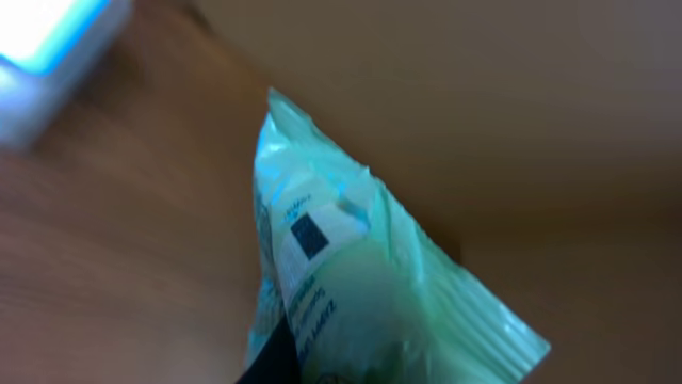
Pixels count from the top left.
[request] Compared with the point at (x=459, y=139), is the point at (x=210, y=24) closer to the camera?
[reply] Yes.
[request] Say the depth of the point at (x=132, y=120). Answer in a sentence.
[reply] Relative to the camera, the point at (x=132, y=120) sits at a depth of 11 in.
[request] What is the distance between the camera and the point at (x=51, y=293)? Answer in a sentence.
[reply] As far as I can tell, the point at (x=51, y=293) is 9 in from the camera.
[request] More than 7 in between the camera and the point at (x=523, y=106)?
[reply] Yes.
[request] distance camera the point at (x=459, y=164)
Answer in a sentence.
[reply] In this image, the depth of the point at (x=459, y=164) is roughly 19 in.
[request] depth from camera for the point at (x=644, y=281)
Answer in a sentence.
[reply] The point at (x=644, y=281) lies at roughly 23 in from the camera.
